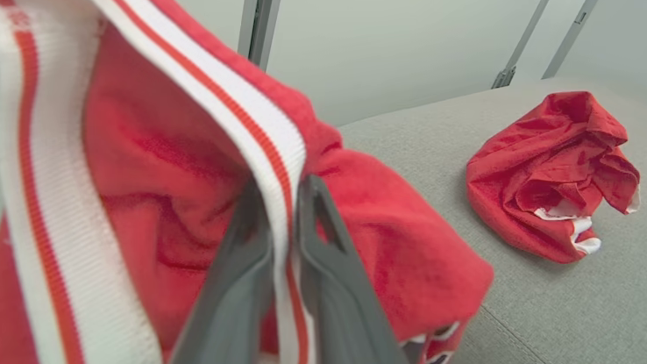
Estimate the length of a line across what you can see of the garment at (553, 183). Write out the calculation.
Real size ≈ 16.2 cm
Endpoints: (500, 237), (616, 120)
Size in pixels = sqrt((616 - 500)^2 + (237 - 120)^2) = 165 px
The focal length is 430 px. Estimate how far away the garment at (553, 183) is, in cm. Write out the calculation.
Depth = focal length * real size / size in pixels = 430 * 16.2 / 165 = 42.2 cm
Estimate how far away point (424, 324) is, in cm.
10.7
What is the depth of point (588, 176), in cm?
45.8
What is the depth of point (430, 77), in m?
1.223
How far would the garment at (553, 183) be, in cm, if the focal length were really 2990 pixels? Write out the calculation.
Depth = focal length * real size / size in pixels = 2990 * 16.2 / 165 = 293.6 cm
